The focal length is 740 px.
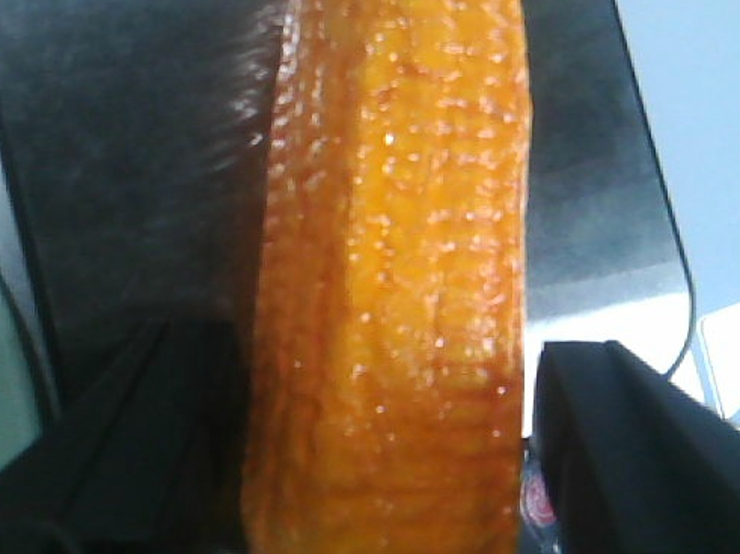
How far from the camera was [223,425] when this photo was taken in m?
0.106

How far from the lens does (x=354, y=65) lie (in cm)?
10.5

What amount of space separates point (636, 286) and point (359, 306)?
0.305ft

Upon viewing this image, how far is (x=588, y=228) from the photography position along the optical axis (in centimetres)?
16.5

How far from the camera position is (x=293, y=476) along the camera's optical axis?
0.101m

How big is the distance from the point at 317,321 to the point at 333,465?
19 millimetres

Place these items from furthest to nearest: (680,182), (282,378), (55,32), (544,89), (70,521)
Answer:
(680,182), (544,89), (55,32), (282,378), (70,521)

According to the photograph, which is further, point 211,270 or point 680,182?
point 680,182

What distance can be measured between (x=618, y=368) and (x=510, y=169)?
0.107 ft

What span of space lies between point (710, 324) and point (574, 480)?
0.153m

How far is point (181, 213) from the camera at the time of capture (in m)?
0.132

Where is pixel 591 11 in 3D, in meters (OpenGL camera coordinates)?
(0.052, 0.062, -0.168)

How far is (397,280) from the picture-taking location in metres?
0.102

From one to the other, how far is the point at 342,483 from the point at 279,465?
0.011m

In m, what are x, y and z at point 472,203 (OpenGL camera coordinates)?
(0.015, 0.011, -0.106)

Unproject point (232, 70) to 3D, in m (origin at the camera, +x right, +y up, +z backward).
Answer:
(-0.026, 0.039, -0.136)

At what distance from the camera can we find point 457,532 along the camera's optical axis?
0.329ft

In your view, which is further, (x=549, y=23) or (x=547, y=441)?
(x=549, y=23)

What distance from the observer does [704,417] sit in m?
0.087

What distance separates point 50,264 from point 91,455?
0.166ft

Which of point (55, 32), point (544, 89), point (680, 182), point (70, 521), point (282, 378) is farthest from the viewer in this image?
point (680, 182)

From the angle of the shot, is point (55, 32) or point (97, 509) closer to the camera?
point (97, 509)

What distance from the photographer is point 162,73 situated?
13.1 cm
